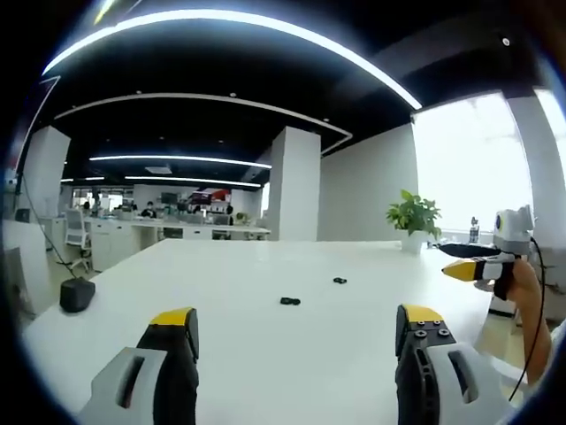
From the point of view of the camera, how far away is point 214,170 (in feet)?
17.055

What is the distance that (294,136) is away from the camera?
3.232 metres

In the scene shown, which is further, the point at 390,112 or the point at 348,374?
the point at 390,112

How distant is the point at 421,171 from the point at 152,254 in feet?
9.537

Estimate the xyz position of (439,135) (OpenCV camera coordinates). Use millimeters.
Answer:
(2055, -1199, 1770)

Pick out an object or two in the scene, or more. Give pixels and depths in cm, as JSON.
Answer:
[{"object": "white table", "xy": [265, 354], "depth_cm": 16.0}, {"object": "potted plant", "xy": [415, 221], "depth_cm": 89.6}]

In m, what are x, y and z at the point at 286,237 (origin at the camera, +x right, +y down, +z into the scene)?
(-0.077, 0.255, 3.173)

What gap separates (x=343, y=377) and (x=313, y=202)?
3.325 m

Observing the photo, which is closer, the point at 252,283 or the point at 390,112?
the point at 252,283

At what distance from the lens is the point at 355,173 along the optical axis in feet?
10.580

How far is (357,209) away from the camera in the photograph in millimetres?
3144

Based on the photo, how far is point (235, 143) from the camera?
3.970 m

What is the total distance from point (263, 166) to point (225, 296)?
15.905 feet

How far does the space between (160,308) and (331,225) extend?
370.6 centimetres

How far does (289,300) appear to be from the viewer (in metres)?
0.295

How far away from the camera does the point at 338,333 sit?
0.203m

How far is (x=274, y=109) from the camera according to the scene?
266.8 centimetres

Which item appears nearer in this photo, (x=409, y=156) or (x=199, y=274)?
(x=199, y=274)
